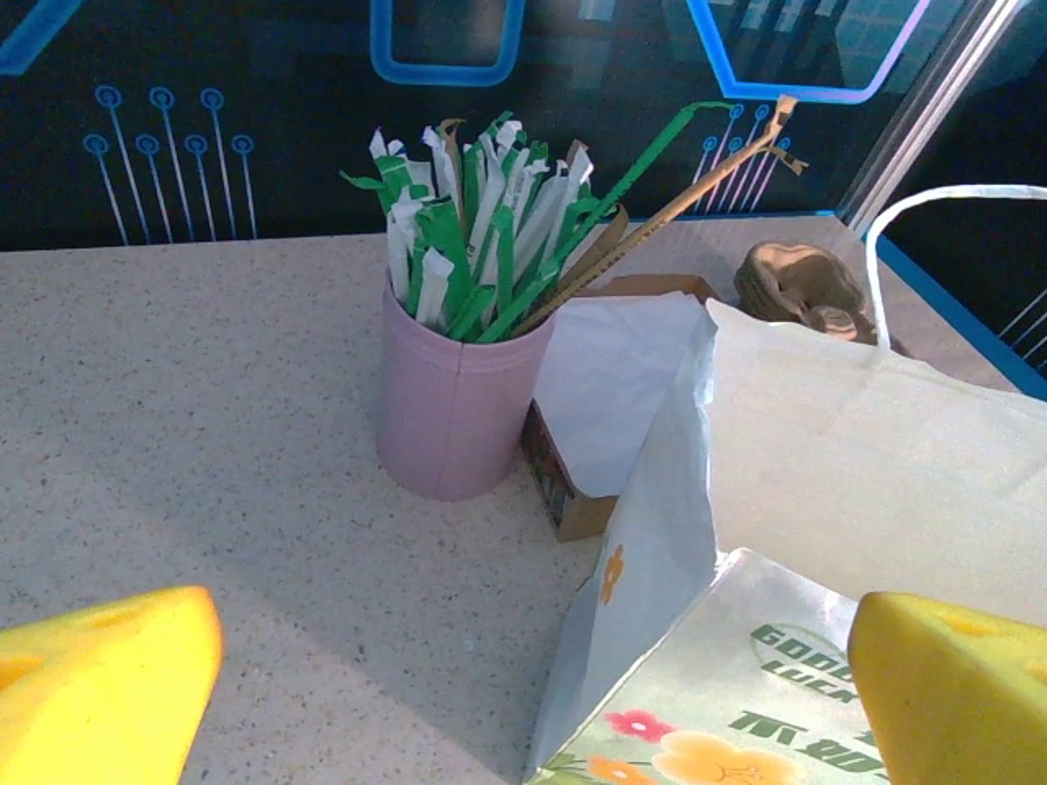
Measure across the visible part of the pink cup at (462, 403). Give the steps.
Physical span ≈ 9.3 cm
Edges: (382, 387), (524, 416)
Span in the image = sqrt((524 - 382)^2 + (416 - 387)^2) = 145 px
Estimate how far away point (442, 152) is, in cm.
32.9
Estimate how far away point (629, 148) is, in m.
0.701
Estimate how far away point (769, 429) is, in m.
0.265
